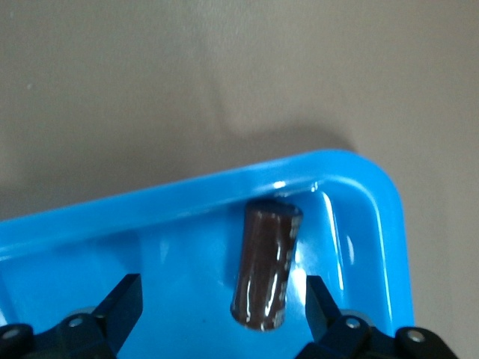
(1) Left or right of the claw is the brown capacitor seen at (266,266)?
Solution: Right
